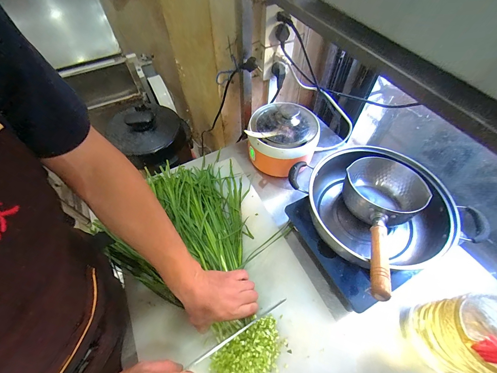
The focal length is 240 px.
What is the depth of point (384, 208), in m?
0.424
